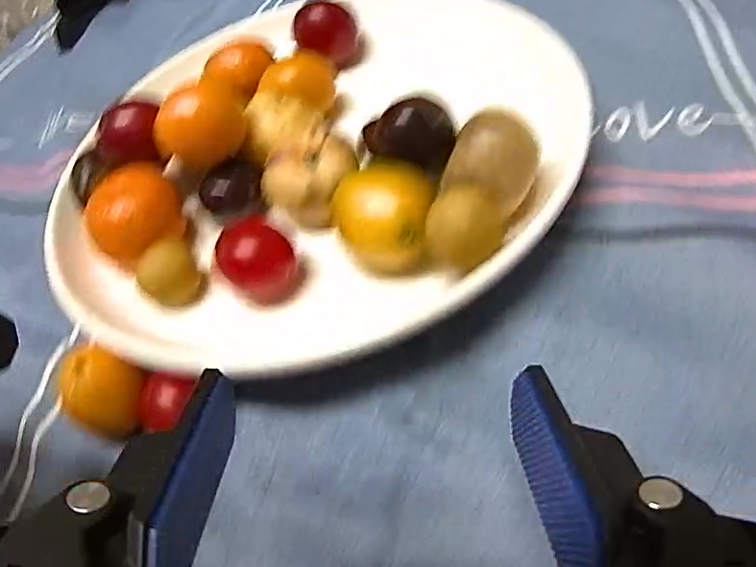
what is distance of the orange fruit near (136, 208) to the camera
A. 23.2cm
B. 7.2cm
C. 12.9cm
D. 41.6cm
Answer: A
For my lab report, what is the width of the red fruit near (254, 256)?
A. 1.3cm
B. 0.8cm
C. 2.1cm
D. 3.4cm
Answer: D
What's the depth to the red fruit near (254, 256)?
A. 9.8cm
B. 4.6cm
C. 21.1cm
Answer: C
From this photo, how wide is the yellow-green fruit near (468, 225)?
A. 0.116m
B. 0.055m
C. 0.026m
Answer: C
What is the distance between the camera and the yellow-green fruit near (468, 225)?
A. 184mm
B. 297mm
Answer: A
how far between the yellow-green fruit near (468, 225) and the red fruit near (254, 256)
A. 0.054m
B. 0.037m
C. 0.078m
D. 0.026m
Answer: C
